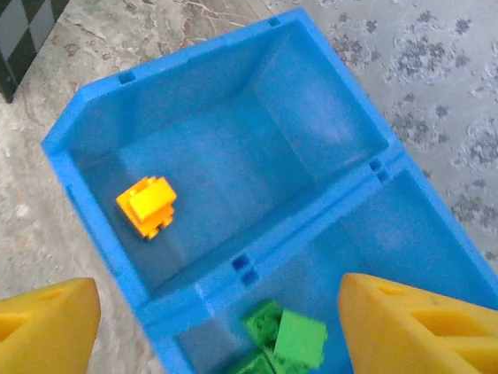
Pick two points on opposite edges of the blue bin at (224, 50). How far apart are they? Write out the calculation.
True size ~ 24.3 cm
Opposite edges: (123, 293), (397, 137)
Size in the image = sqrt((397 - 123)**2 + (293 - 137)**2) = 315 px
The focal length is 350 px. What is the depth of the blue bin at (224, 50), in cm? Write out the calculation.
Distance from the camera = focal length * true size / size in the image = 350 * 24.3 / 315 = 27.0 cm
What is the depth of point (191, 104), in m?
0.330
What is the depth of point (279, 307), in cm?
29.6
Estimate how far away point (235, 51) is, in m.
0.283
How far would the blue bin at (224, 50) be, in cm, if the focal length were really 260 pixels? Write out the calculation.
Distance from the camera = focal length * true size / size in the image = 260 * 24.3 / 315 = 20.1 cm
